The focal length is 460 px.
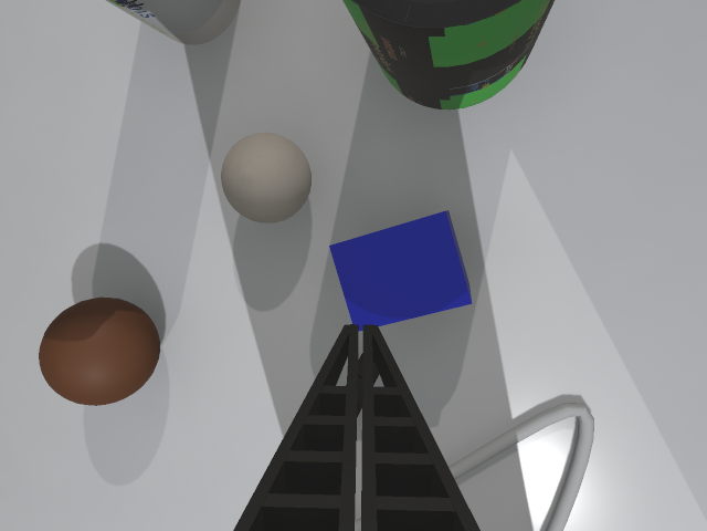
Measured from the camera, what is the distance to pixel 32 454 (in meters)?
0.304

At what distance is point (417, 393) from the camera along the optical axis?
0.788ft

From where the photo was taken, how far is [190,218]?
10.13 inches

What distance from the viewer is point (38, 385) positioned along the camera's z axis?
0.296 meters

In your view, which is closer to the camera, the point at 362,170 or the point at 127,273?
the point at 362,170

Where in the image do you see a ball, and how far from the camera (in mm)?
[266,177], 201 mm

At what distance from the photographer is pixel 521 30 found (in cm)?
13.9

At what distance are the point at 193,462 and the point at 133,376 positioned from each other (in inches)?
3.04

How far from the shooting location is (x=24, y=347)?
0.295 metres

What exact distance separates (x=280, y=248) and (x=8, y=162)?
182 millimetres

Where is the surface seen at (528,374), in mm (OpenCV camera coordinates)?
(86, 54, 226)

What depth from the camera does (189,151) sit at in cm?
25.3

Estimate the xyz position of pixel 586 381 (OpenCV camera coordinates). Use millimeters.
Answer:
(112, 55, 221)

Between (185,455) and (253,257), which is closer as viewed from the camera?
(253,257)

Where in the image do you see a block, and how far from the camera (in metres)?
(402, 271), 0.185 metres

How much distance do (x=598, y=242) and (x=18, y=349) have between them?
345 mm

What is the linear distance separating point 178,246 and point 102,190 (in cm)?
5.8

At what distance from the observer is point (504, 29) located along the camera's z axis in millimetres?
128

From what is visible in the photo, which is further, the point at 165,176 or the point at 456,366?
the point at 165,176
